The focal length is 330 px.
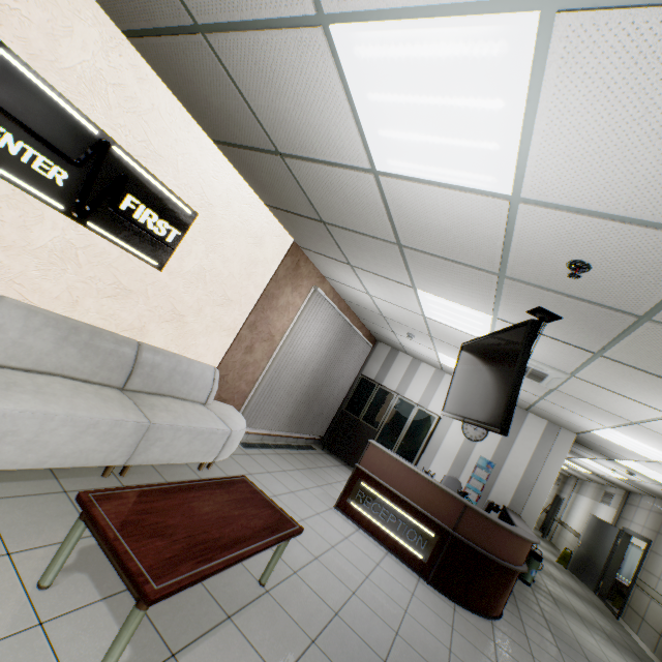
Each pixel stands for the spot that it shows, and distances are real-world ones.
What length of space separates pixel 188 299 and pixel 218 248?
0.71 meters

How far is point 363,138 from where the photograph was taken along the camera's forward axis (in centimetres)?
223

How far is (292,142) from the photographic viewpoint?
2.68 meters

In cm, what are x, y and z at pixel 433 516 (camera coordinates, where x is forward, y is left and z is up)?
(472, -147, -265)

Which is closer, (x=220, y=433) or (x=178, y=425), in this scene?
(x=178, y=425)

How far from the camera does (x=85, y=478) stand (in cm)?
286

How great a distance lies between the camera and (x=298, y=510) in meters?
4.50

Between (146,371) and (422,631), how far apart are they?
156 inches

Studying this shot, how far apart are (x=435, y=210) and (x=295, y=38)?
1398mm

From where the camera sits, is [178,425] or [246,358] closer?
[178,425]

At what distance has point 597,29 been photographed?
3.71ft

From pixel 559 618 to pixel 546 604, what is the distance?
1.18 ft

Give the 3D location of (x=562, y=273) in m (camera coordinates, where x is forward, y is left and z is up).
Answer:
(2.42, -1.69, 0.42)

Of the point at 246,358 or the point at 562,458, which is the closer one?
the point at 246,358

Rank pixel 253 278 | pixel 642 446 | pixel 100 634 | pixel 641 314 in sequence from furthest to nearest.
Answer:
pixel 642 446 → pixel 253 278 → pixel 641 314 → pixel 100 634

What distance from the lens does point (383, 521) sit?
493 centimetres

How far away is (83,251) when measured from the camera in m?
2.93

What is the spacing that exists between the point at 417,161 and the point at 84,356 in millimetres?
3220

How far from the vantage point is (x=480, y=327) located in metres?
4.28

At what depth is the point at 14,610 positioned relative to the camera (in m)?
1.68

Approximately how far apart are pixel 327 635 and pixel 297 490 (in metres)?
2.52

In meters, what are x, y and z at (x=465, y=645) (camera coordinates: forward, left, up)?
(3.58, -1.46, -3.41)

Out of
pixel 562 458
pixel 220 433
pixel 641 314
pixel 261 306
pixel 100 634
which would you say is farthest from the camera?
pixel 562 458
